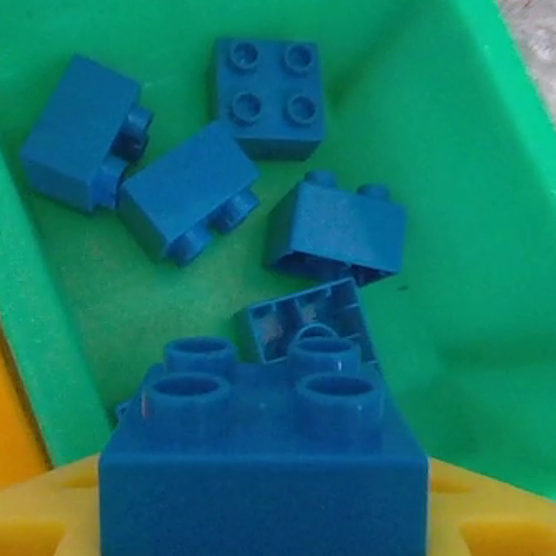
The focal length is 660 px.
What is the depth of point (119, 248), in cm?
19.0
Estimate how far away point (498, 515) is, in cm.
7.0
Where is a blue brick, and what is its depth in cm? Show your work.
Position in the image: (262, 526)
Endpoints: (102, 461), (426, 461)
Span in the image = 426 - 102 = 324 px
True span ≈ 3.1 cm
Distance from the camera = focal length · true span / span in the image = 660 · 3.1 / 324 = 6.3 cm
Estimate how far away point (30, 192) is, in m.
0.186
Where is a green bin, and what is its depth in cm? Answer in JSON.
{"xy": [511, 143], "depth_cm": 14.2}
